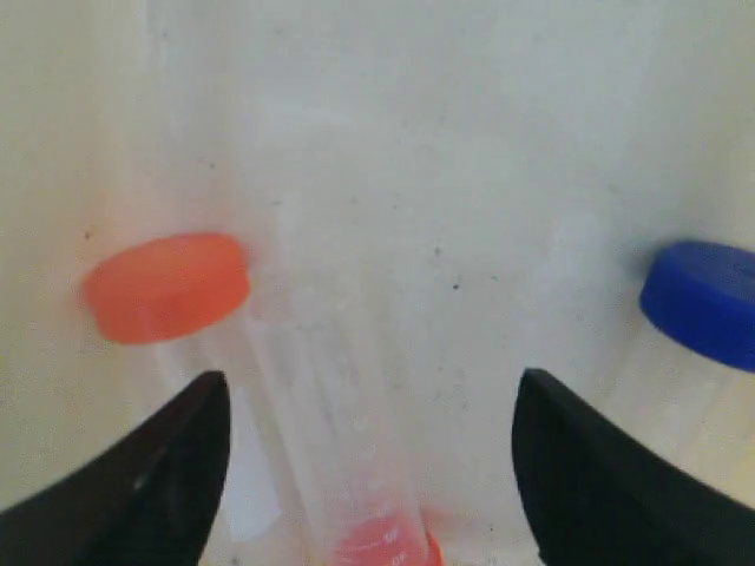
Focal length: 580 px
- Which side of the orange-capped tube @ x=169, y=287 is the inner side, facing the blue-capped tube @ x=702, y=301, in the image, right or left?
[A] right
[B] left
- [A]
- Suppose the frame were flipped horizontally; would the orange-capped tube @ x=169, y=287 then be rightward of the blue-capped tube @ x=702, y=301?
[A] no
[B] yes
- [B]
